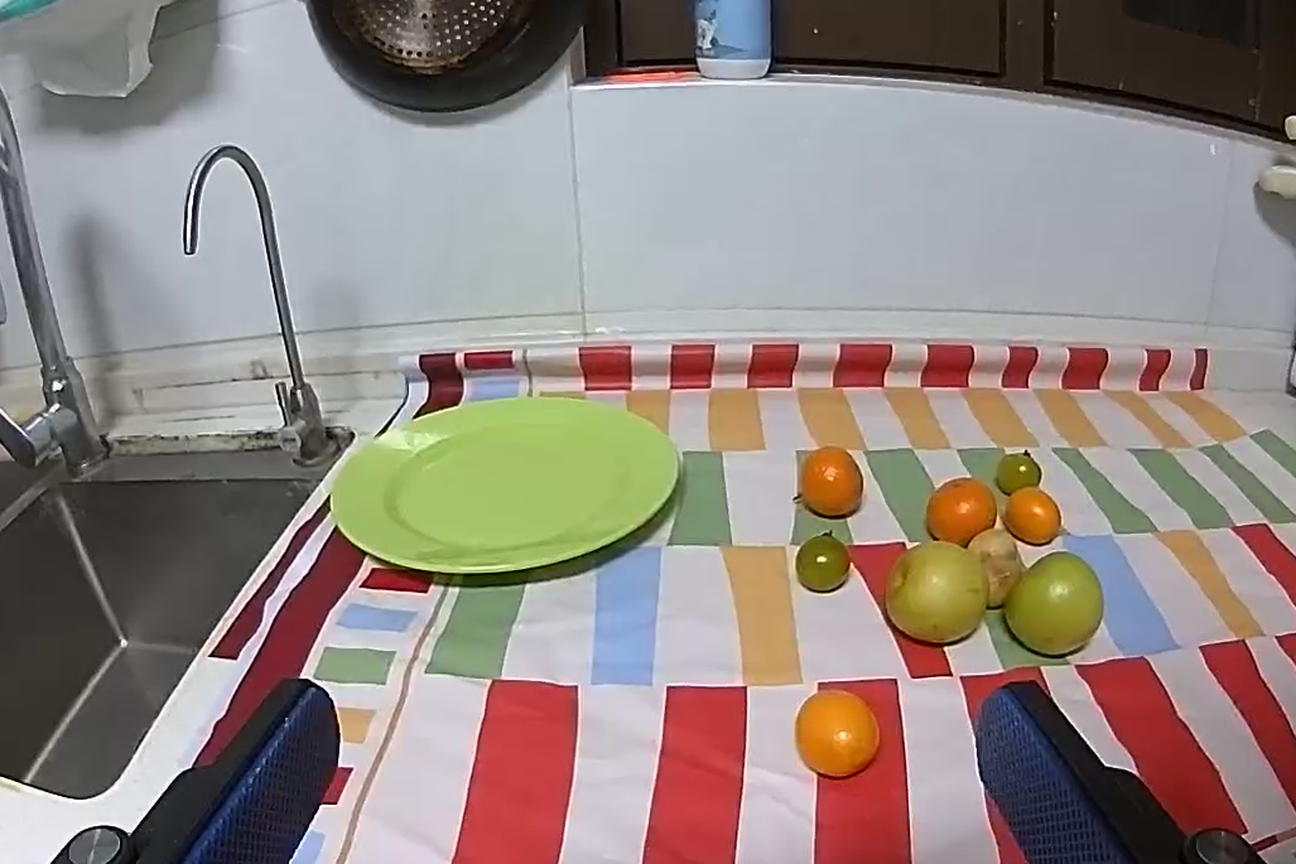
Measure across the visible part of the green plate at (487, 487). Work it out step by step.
Actual size ≈ 21.9 cm
Edges: (332, 507), (678, 464)
Size in the image = √((678 − 332)² + (507 − 464)²) = 349 px
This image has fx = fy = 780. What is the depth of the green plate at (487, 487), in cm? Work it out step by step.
Depth = focal length × actual size ÷ size in the image = 780 × 21.9 ÷ 349 = 48.9 cm
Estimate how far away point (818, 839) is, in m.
0.263
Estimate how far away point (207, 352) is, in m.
0.648
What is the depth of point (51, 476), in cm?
58.3
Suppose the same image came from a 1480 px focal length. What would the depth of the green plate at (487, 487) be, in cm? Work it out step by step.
Depth = focal length × actual size ÷ size in the image = 1480 × 21.9 ÷ 349 = 92.9 cm
